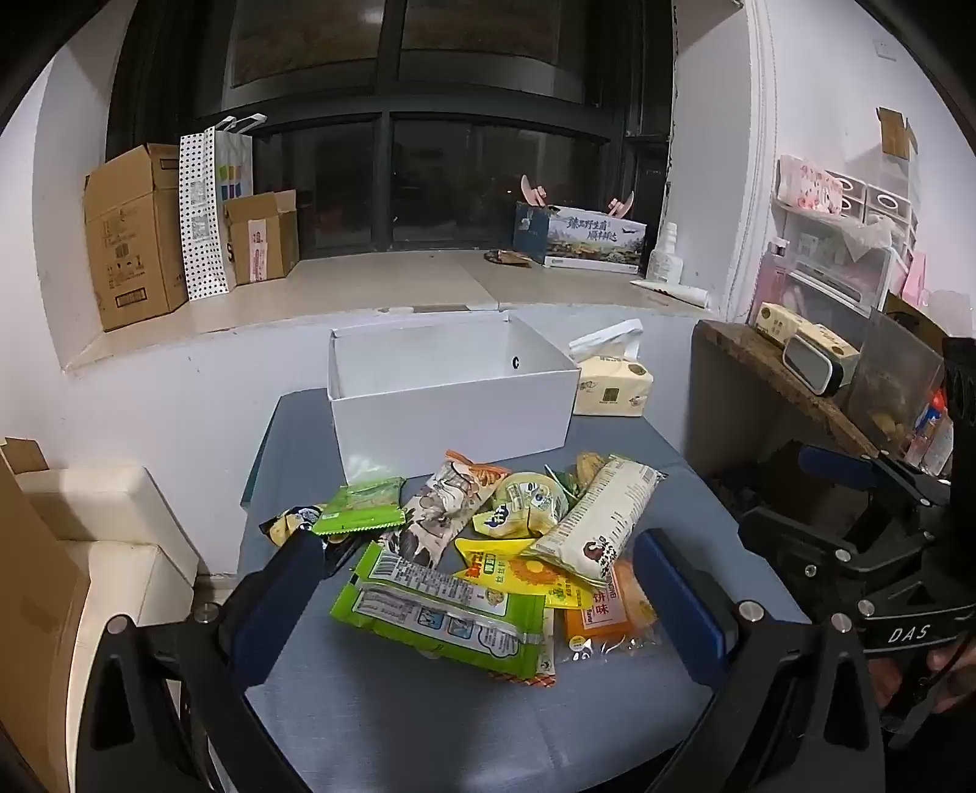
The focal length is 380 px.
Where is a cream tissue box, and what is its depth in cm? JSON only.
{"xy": [615, 387], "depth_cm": 53.6}
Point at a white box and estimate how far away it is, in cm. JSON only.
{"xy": [506, 405], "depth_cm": 42.4}
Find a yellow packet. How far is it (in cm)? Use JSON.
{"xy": [493, 563], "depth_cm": 31.6}
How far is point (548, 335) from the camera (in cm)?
65.5
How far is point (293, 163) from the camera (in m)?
0.771
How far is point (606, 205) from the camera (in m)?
1.042
